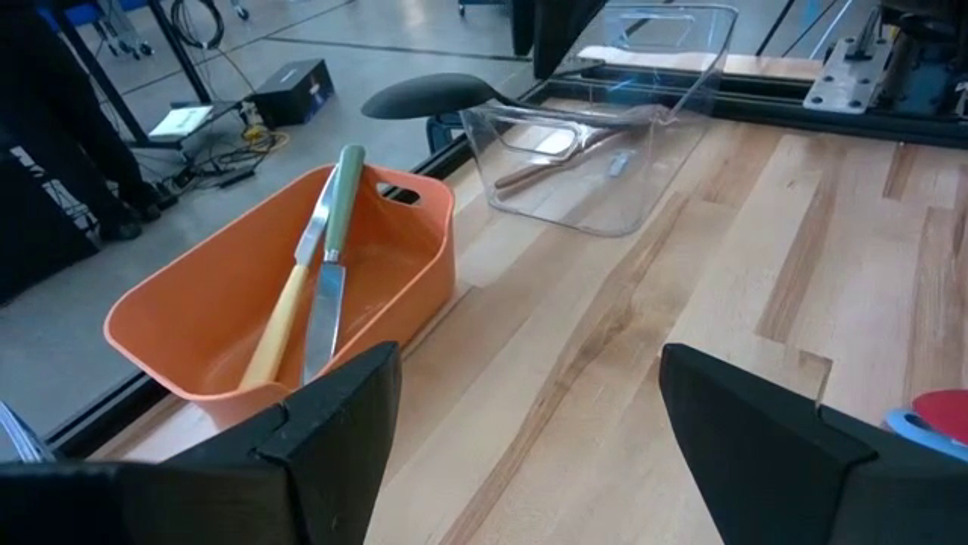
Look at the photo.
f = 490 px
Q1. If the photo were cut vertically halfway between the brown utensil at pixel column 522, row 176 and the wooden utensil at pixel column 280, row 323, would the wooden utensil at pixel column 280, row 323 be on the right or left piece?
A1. Left.

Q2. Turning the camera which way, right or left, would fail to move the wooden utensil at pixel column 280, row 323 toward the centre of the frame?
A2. Right.

